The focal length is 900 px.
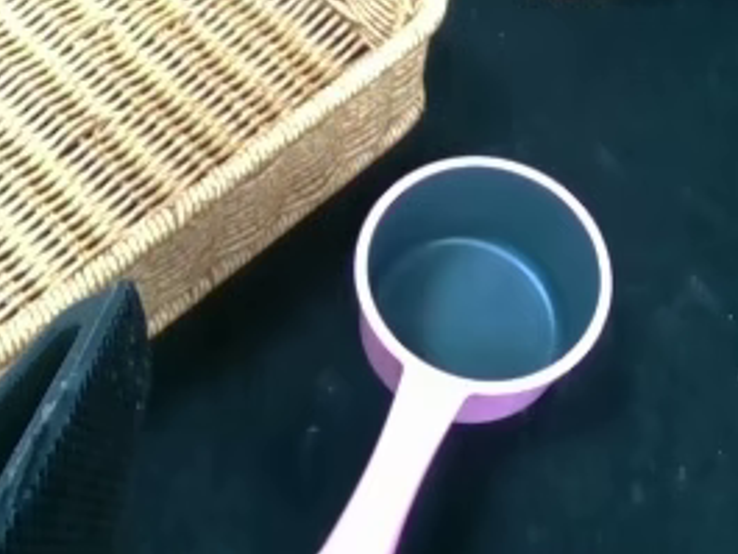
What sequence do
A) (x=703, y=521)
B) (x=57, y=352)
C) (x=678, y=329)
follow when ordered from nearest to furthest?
1. (x=57, y=352)
2. (x=703, y=521)
3. (x=678, y=329)

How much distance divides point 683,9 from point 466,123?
12.5cm

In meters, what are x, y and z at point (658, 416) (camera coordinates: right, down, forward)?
(0.110, 0.053, 0.333)

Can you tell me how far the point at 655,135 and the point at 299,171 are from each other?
16.1 cm

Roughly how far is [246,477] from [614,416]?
0.451 feet

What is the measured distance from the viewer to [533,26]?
0.41 m

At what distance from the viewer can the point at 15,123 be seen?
36.4 centimetres

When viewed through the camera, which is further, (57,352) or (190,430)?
(190,430)

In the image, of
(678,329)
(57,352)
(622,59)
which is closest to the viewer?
(57,352)

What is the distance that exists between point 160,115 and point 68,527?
11.58 inches

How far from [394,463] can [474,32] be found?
21.8 centimetres

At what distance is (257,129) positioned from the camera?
1.215 feet

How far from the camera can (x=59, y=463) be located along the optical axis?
0.306 feet

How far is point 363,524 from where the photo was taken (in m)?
0.25

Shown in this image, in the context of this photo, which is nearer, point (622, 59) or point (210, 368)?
point (210, 368)

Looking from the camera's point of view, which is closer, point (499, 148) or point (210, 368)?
point (210, 368)

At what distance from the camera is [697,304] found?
0.35m

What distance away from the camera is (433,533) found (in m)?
0.31

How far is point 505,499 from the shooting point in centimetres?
31.7

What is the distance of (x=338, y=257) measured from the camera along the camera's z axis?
357mm

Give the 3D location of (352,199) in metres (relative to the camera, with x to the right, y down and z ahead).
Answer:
(-0.006, -0.031, 0.367)

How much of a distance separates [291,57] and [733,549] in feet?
0.86

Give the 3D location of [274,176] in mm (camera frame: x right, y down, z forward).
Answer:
(-33, -35, 319)
